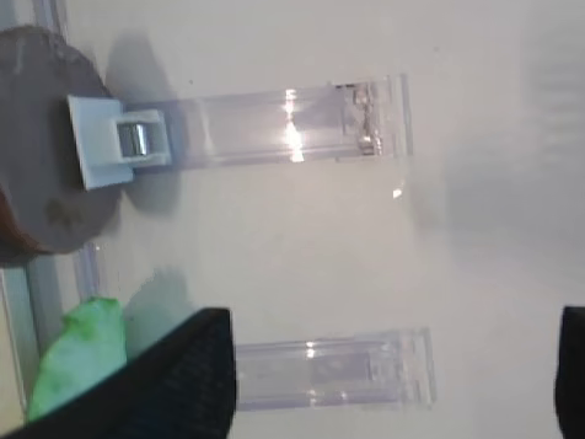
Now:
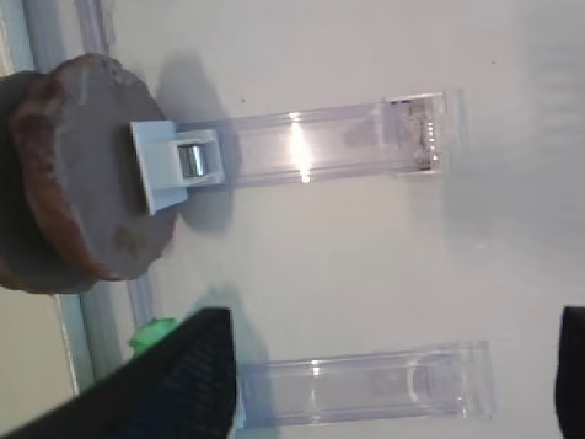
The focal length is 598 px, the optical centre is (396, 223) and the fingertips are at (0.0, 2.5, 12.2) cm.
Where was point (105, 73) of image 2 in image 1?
[45, 46]
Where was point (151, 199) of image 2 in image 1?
[88, 175]
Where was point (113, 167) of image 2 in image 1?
[48, 141]
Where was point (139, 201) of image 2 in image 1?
[76, 176]
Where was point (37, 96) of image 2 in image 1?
out of view
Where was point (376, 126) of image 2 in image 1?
[322, 110]
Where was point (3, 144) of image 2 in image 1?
out of view
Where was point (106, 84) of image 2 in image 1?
[45, 57]
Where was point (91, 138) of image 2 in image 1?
[26, 110]
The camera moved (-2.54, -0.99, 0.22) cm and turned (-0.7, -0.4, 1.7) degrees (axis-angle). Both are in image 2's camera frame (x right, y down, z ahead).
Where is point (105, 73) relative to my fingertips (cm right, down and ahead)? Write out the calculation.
Same point in image 1: (45, 46)
Lens distortion: small
Corrected for the turn = (45, 46) rotated by (0.7, 0.4, -1.7) degrees = (44, 49)
Disparity in x = 44 - 105 = -61 px
Pixels from centre = 44 - 396 = -352 px
Depth = (focal length · move right - pixels from centre · move ahead) / disparity = (598 · (-2.54) - (-352) · 0.22) / (-61) = (-1518.92 - (-77.44)) / (-61) = -1441.48 / (-61) = 23.6 cm
Right of the camera = (x - centre x) · depth / focal length = (105 - 396) · 23.6 / 598 = -11.5 cm
Down from the camera = (y - centre y) · depth / focal length = (73 - 223) · 23.6 / 598 = -5.9 cm
Offset = (right, down, depth) - fingertips = (-11.5, -5.9, 23.6) - (0.0, 2.5, 12.2) = (-11.5, -8.4, 11.4) cm
If I closed now, would that point be between the fingertips? no
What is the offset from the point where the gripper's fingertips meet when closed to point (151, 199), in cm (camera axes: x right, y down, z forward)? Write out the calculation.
Same point in image 1: (88, 175)
Lens distortion: small
Corrected for the turn = (88, 175) rotated by (0.7, 0.4, -1.7) degrees = (92, 177)
Disparity in x = 92 - 151 = -59 px
Pixels from centre = 92 - 396 = -304 px
Depth = (focal length · move right - pixels from centre · move ahead) / disparity = (598 · (-2.54) - (-304) · 0.22) / (-59) = (-1518.92 - (-66.88)) / (-59) = -1452.04 / (-59) = 24.6 cm
Right of the camera = (x - centre x) · depth / focal length = (151 - 396) · 24.6 / 598 = -10.1 cm
Down from the camera = (y - centre y) · depth / focal length = (199 - 223) · 24.6 / 598 = -1.0 cm
Offset = (right, down, depth) - fingertips = (-10.1, -1.0, 24.6) - (0.0, 2.5, 12.2) = (-10.1, -3.5, 12.4) cm
If I closed now, would that point be between the fingertips? no
